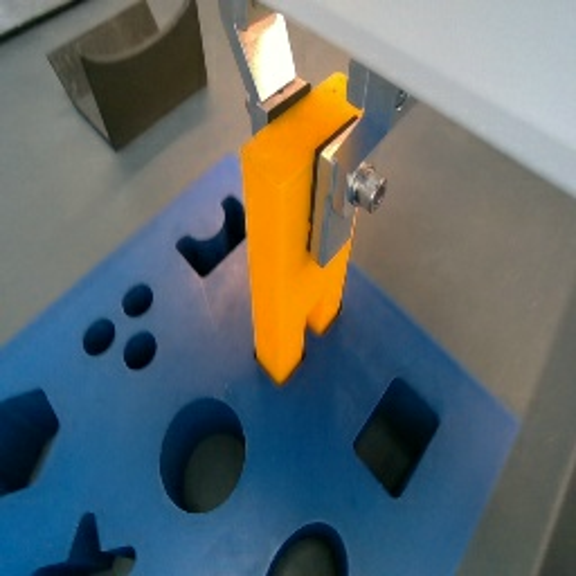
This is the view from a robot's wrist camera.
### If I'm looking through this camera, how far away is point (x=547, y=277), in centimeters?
Its depth is about 27.9 centimeters.

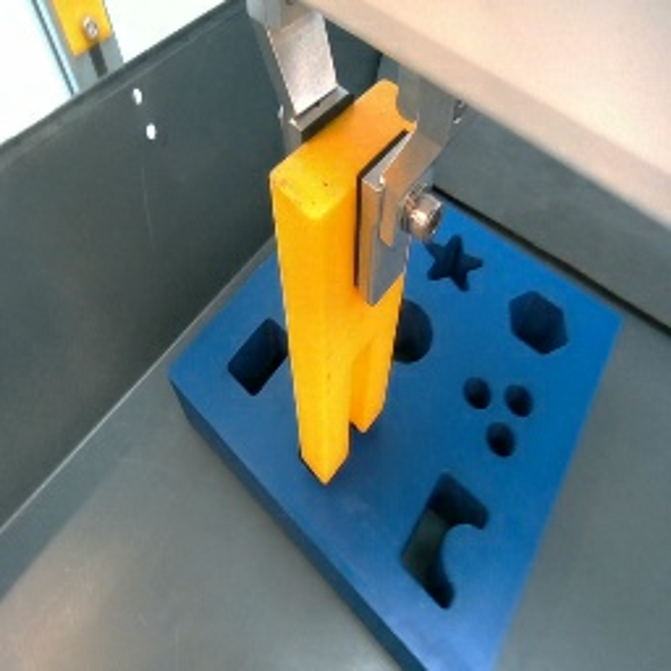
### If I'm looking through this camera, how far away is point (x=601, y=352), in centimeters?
Its depth is about 27.7 centimeters.

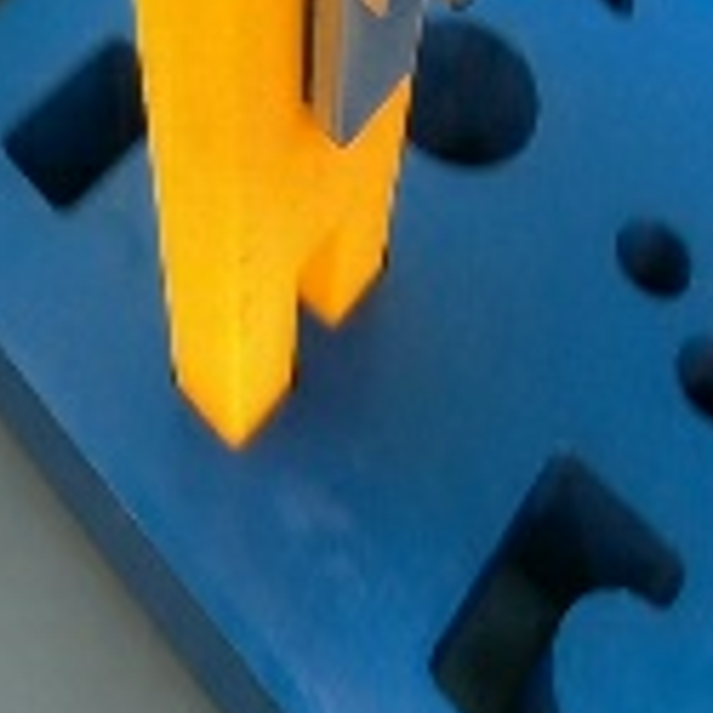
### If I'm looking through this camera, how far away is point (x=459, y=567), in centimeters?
Its depth is about 18.9 centimeters.

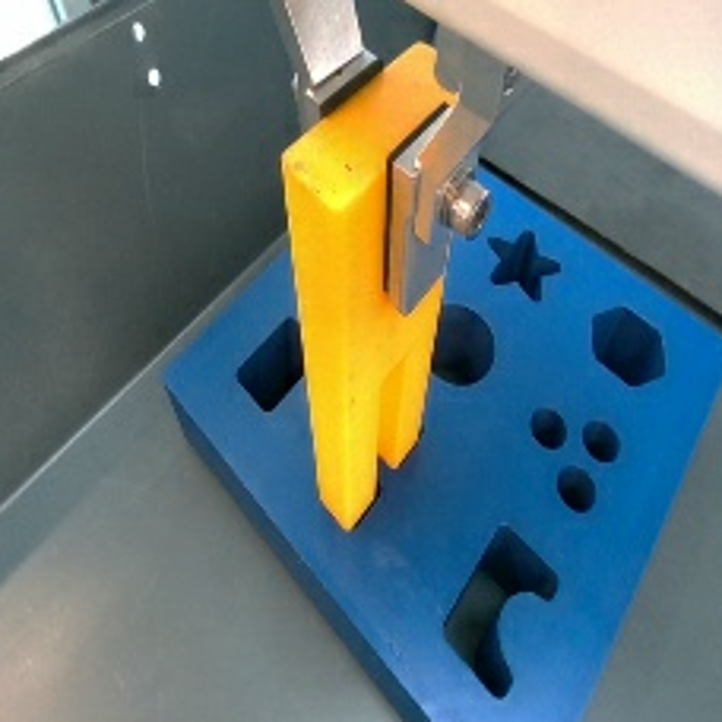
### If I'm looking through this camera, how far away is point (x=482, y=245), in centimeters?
Its depth is about 31.2 centimeters.

